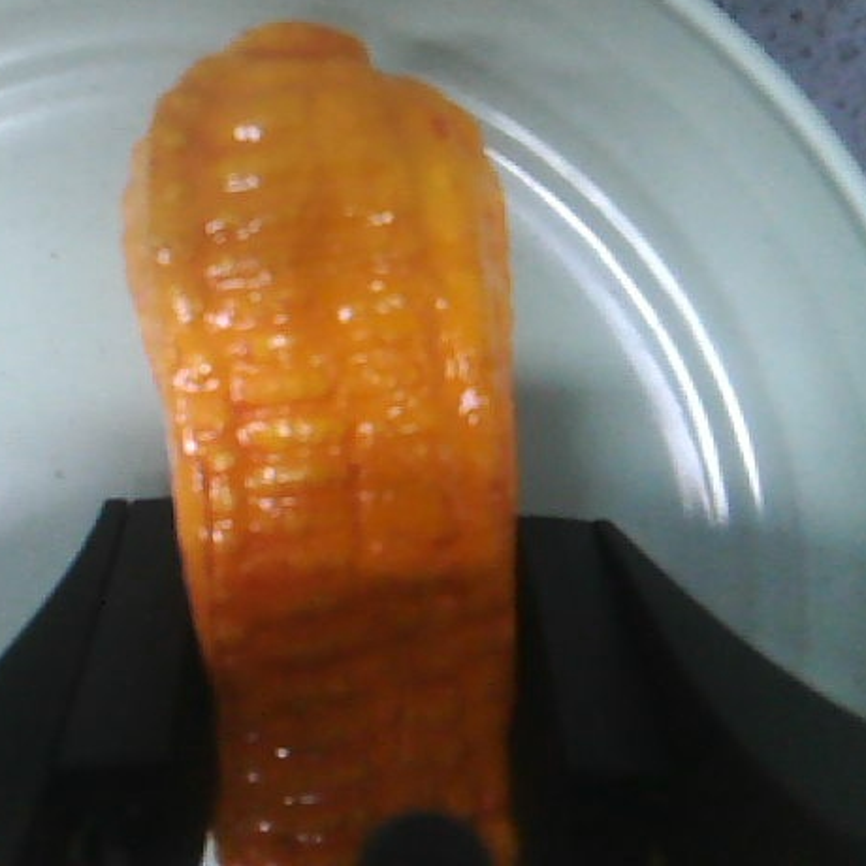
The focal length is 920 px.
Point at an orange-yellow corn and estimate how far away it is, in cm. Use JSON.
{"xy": [315, 240], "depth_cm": 8.9}
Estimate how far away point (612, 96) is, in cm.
12.0
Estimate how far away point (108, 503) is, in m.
0.110
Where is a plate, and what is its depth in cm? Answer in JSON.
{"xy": [740, 390], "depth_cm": 13.2}
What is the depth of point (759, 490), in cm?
13.5
